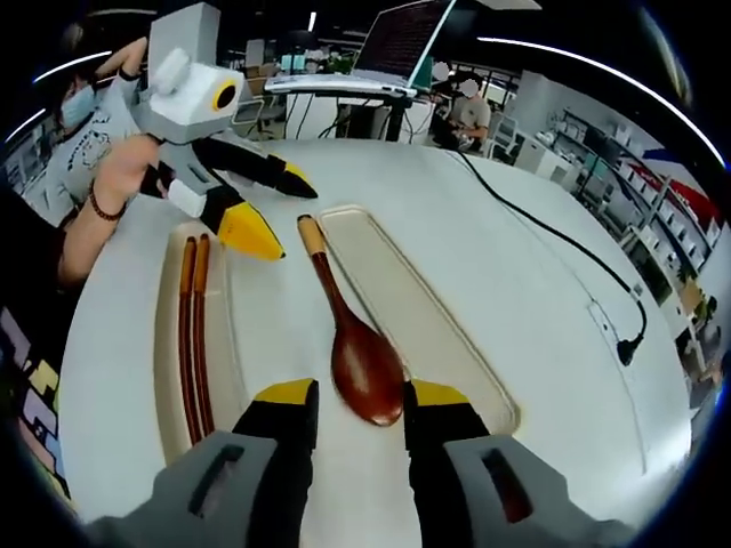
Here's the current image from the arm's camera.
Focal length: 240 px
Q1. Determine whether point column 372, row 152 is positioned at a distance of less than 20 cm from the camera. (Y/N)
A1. N

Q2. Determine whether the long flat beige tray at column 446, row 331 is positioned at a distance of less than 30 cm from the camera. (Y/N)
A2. Y

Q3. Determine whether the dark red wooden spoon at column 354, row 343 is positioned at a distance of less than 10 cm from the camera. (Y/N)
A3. N

